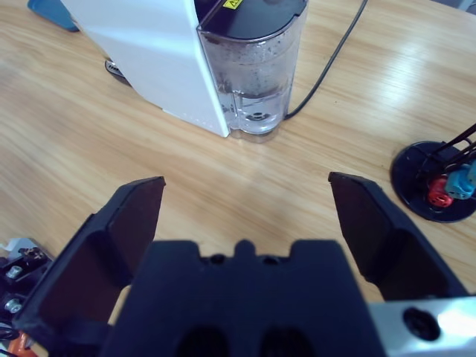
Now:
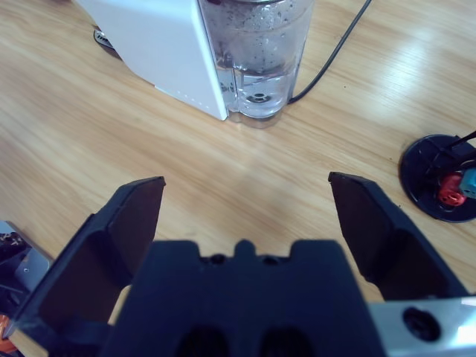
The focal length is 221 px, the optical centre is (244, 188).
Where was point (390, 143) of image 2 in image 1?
[380, 151]
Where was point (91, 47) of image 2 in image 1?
[103, 76]
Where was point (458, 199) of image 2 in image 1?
[446, 201]
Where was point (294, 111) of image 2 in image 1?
[290, 126]
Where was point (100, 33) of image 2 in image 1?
[111, 63]
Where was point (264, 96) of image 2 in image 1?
[262, 114]
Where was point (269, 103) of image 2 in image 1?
[267, 120]
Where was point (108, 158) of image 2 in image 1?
[122, 176]
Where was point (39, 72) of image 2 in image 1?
[56, 99]
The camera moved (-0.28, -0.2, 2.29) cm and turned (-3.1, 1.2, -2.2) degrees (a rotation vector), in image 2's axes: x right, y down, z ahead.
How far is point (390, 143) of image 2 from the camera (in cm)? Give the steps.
Same point in image 1: (380, 151)
Lens distortion: small
With the camera's turn undone = (380, 151) rotated by (3.1, -1.2, 2.2) degrees = (377, 144)
Parallax in x = 377 - 390 = -13 px
Pixels from centre = 377 - 244 = 133 px
Depth = (focal length × move right - pixels from centre × move ahead) / parallax = (221 × (-0.28) - 133 × 2.29) / (-13) = (-61.88 - 304.57) / (-13) = -366.45 / (-13) = 28.2 cm
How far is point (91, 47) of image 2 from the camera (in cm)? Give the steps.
Same point in image 1: (103, 76)
Lens distortion: small
With the camera's turn undone = (103, 76) rotated by (3.1, -1.2, 2.2) degrees = (97, 53)
Parallax in x = 97 - 91 = 6 px, too small to triangulate
Depth ≈ 36.7 cm
